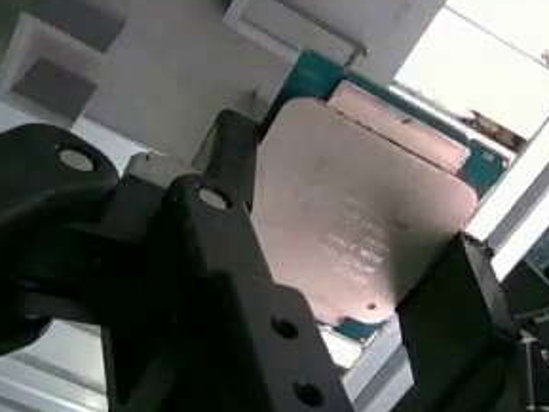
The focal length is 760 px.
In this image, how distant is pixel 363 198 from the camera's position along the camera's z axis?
0.147 metres

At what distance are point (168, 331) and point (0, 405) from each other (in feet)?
1.266

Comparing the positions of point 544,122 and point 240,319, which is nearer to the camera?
point 240,319

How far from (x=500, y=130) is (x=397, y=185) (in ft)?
0.711

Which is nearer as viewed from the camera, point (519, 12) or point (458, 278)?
point (458, 278)

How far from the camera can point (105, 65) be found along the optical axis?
1.068 ft

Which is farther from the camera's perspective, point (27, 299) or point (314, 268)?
point (314, 268)

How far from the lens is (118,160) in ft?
1.157

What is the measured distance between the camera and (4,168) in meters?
0.099

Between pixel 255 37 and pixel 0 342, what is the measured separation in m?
0.221

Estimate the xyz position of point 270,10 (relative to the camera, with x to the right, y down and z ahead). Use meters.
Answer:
(-0.001, -0.077, 0.300)

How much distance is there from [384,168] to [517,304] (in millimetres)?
1318

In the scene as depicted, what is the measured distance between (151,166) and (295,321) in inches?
1.96

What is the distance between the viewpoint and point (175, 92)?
331 mm

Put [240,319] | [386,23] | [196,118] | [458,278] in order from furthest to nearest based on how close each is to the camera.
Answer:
1. [196,118]
2. [386,23]
3. [458,278]
4. [240,319]

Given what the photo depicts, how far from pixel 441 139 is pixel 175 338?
0.231 feet

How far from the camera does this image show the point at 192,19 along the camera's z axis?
0.314 metres

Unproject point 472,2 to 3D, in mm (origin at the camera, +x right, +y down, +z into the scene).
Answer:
(82, -84, 312)

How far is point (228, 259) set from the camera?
0.323 ft

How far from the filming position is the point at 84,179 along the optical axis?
10.5 centimetres

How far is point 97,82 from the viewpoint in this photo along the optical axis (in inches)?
12.97

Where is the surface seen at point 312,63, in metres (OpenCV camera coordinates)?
(0.007, -0.026, 0.138)

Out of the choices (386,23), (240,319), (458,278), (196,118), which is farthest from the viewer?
(196,118)
